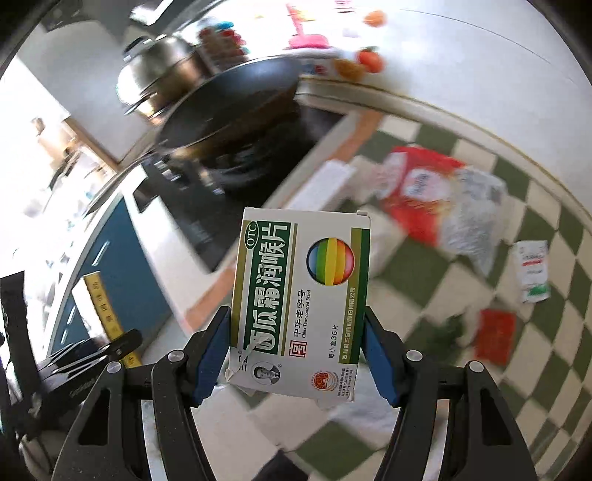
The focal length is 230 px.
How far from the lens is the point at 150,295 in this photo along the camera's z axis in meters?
1.043

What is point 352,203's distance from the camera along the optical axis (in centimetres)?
31.6

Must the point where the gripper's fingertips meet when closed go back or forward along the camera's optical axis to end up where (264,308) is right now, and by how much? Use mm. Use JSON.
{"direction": "back", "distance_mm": 29}

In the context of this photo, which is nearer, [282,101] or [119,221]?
[282,101]

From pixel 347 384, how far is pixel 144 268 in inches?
45.12

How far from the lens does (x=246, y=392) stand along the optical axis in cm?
24.8

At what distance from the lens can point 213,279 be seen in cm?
33.6

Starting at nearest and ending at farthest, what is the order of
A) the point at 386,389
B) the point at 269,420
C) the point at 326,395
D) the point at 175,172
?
the point at 386,389, the point at 326,395, the point at 269,420, the point at 175,172

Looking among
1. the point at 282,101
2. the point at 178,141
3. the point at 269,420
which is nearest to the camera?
the point at 269,420

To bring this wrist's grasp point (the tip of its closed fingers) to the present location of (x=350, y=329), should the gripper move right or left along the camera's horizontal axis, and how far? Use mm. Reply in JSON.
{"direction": "right", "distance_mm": 23}

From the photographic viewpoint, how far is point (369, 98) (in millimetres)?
379

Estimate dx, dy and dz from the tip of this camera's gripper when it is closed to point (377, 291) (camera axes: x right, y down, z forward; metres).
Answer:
(0.095, 0.013, 0.124)

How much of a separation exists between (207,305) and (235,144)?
0.807 ft

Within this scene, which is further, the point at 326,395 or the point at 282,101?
the point at 282,101

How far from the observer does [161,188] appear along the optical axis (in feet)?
1.692

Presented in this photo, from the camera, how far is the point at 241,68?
37.5cm

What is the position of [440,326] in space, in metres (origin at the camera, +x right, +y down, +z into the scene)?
(0.164, 0.088, 0.211)

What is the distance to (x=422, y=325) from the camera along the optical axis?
0.220 meters

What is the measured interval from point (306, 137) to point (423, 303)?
346mm

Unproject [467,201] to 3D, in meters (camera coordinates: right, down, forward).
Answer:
(0.225, -0.064, 0.233)

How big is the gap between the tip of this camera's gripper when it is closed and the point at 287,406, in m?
0.182

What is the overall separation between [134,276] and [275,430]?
1.038 meters

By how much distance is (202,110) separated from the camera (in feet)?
1.329

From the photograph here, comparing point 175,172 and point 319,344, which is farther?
point 175,172

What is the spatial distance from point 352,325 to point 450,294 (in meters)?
0.204

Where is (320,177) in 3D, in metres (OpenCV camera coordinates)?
(0.035, -0.103, 0.314)

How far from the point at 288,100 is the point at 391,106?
221 millimetres
